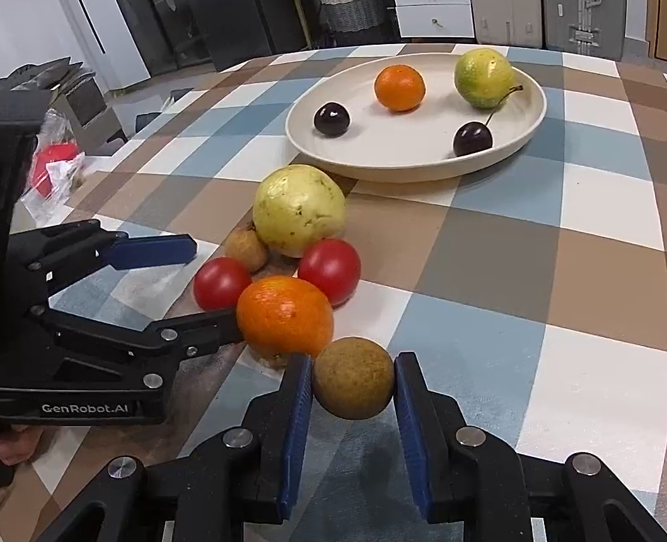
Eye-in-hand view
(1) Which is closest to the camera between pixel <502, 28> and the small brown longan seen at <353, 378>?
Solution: The small brown longan seen at <353, 378>
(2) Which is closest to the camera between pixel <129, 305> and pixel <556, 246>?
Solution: Pixel <556, 246>
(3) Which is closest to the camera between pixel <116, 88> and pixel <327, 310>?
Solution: Pixel <327, 310>
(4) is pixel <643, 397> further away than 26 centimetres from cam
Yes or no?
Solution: No
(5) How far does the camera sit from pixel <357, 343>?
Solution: 12.7 centimetres
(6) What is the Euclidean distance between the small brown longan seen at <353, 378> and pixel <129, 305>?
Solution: 21.8 centimetres
